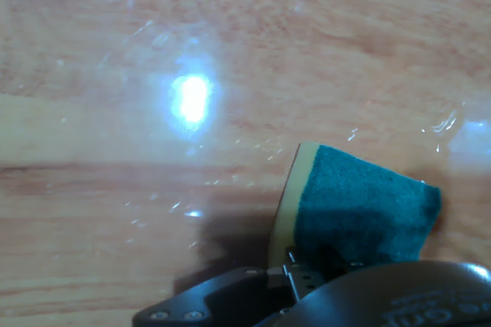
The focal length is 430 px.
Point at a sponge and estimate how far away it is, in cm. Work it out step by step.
Position in the image: (359, 209)
Opposite edges: (281, 200), (420, 247)
Size in pixels = sqrt((420 - 281)^2 + (247 - 200)^2) = 147 px
Real size: about 7.8 cm
Distance = focal length * real size / size in pixels = 430 * 7.8 / 147 = 22.8 cm
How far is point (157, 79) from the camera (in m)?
0.232
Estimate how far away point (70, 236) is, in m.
0.228
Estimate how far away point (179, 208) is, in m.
0.234
